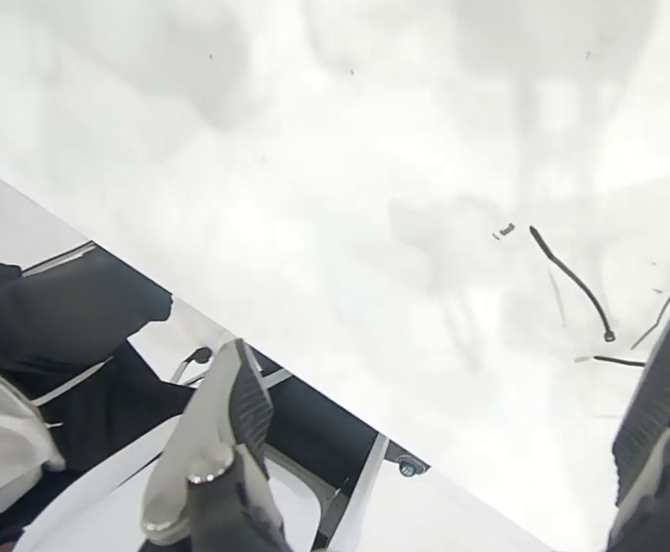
Is the point at (639, 116) more in the foreground than the point at (650, 481)? Answer yes or no.
no
What's the depth to the point at (577, 370)? Roughly is fine.
about 20 centimeters
Along the viewing direction, how far away is the point at (224, 396)? Roughly is fine.
about 11 centimeters
Find the depth of the point at (328, 17). Roughly is fine.
about 19 centimeters
depth from camera for the point at (496, 0)
Roughly is fine.
about 15 centimeters
Along the viewing direction, how far away is the point at (537, 28)? Roughly is fine.
about 15 centimeters
